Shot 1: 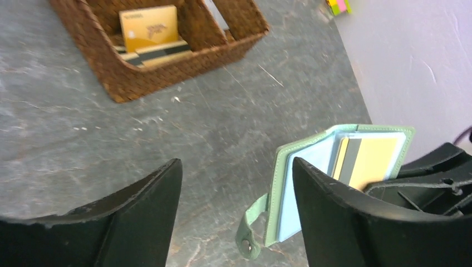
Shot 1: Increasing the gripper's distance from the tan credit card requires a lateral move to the right.
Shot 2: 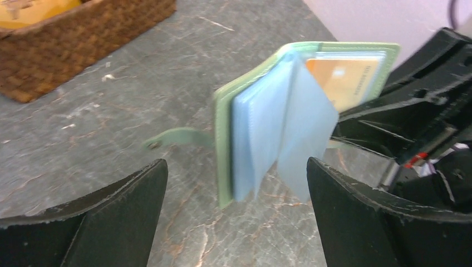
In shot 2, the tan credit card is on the right.
